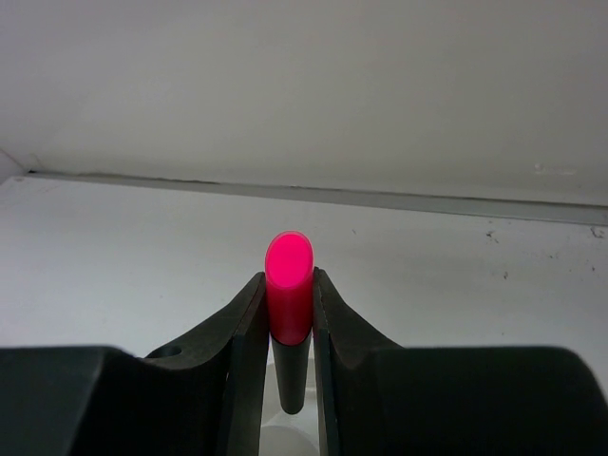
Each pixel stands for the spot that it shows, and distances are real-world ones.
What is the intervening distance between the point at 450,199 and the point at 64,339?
0.474m

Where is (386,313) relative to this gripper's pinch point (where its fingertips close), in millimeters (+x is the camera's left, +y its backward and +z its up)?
(-76, -181, -54)

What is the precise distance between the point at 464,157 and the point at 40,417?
37.6 cm

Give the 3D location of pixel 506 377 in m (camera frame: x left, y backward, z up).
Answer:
(-0.017, -0.031, -0.012)

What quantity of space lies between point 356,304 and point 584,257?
191 millimetres

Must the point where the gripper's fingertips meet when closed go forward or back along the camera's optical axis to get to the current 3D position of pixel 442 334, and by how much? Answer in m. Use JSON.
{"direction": "forward", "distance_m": 0.153}

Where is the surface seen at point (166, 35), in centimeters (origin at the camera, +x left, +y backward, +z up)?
(14.1, -37.8, 19.8)

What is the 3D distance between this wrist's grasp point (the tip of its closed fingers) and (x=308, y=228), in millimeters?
278

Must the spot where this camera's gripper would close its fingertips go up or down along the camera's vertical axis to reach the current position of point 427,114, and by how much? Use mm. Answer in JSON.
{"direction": "up", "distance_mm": 123}

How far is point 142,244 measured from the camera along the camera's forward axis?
0.514 meters

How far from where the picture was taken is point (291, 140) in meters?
0.431

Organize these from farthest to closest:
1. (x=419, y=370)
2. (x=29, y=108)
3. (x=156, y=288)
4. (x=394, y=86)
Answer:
(x=29, y=108)
(x=156, y=288)
(x=394, y=86)
(x=419, y=370)

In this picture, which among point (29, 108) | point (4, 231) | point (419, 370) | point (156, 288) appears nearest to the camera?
point (419, 370)

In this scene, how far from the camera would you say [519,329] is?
28.5 cm

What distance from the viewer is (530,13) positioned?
0.242 m

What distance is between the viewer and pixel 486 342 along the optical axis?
0.287 metres

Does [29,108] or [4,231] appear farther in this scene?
[4,231]

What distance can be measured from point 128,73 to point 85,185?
12.71 inches

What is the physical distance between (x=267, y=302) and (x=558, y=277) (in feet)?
0.932

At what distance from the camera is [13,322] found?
49.9 cm

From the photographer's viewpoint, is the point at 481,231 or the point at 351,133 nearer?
the point at 481,231

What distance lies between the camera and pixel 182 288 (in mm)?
433

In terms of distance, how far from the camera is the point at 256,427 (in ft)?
0.296

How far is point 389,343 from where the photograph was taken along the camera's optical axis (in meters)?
0.078

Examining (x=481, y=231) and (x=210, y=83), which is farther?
(x=210, y=83)

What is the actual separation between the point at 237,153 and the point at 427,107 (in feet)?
0.843

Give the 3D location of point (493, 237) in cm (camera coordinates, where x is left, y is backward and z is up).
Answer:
(-17.2, -34.3, -0.6)
